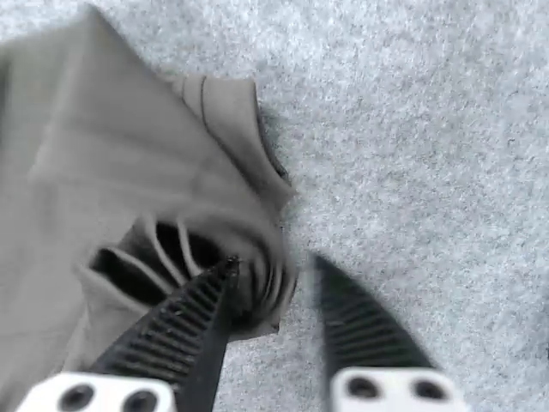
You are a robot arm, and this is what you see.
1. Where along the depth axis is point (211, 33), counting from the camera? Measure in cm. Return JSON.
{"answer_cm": 16.4}
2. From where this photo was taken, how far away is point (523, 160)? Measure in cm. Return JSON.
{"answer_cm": 19.1}
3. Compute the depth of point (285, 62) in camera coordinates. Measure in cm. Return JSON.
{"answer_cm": 16.9}
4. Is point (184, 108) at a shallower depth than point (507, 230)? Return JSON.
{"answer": true}
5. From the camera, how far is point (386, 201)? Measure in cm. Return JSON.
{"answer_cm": 18.9}
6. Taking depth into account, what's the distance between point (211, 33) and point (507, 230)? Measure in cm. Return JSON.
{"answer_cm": 17.3}
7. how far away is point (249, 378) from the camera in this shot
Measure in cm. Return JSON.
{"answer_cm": 20.8}
